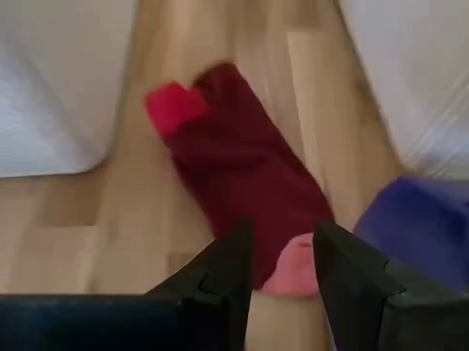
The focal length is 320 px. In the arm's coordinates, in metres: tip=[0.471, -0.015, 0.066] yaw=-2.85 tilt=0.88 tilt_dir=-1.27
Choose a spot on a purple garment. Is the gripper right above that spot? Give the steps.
Purple garment: at (451, 234)
Where the gripper would land: (278, 279)
Offset right in the image ~ 0.088 m
Offset up in the image ~ 0.018 m
Image right, in the arm's axes = (cos(yaw), sin(yaw)) = (cos(-2.85), sin(-2.85)) = (-0.958, -0.287)
Image up, in the arm's axes = (-sin(yaw), cos(yaw)) = (0.287, -0.958)
Move = offset right * image right + offset up * image up = 0.088 * (-0.958, -0.287) + 0.018 * (0.287, -0.958) = (-0.079, -0.042) m
New position = tip + move = (0.471, -0.015) + (-0.079, -0.042) = (0.392, -0.057) m
Distance to move = sqrt((-0.079)**2 + (-0.042)**2) = 0.089 m
Lined up (within 0.02 m)? 0.089 >= 0.02, so no
